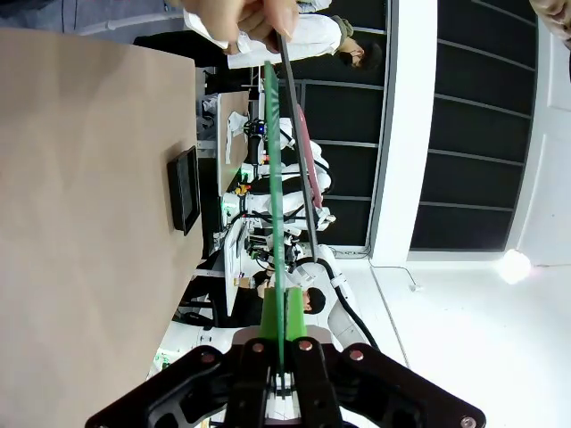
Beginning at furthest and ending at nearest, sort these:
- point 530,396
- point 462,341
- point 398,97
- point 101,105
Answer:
1. point 398,97
2. point 462,341
3. point 530,396
4. point 101,105

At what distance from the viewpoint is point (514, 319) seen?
3.83 metres

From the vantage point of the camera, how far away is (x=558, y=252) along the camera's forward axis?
3811 millimetres

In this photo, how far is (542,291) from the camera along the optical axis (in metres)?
4.28

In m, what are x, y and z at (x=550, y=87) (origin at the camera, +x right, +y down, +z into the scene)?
(4.402, -2.172, 3.710)

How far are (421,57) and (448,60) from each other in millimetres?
593

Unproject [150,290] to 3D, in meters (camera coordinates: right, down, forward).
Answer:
(-0.265, 0.141, 0.589)

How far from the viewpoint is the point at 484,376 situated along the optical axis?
3035 millimetres

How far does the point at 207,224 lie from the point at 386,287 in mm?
3548

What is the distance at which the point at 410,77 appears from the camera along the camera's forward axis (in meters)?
4.03

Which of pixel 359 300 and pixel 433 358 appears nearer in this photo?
pixel 433 358

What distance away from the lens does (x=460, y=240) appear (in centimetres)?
536.1

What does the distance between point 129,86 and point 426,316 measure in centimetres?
453.2

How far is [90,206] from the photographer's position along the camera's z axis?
1.232 ft

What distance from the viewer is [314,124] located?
15.288 ft

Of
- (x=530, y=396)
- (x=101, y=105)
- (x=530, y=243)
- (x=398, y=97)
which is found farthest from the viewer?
(x=530, y=243)

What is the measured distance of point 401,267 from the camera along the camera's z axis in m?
5.22

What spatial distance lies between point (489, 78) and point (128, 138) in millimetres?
5513

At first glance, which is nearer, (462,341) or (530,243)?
(462,341)

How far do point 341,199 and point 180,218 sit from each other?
457.4 centimetres

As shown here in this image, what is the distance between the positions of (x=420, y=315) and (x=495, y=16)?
15.933 feet

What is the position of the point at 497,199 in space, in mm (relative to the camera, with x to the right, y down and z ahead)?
(3851, -355, 4993)

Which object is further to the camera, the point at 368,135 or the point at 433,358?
the point at 368,135
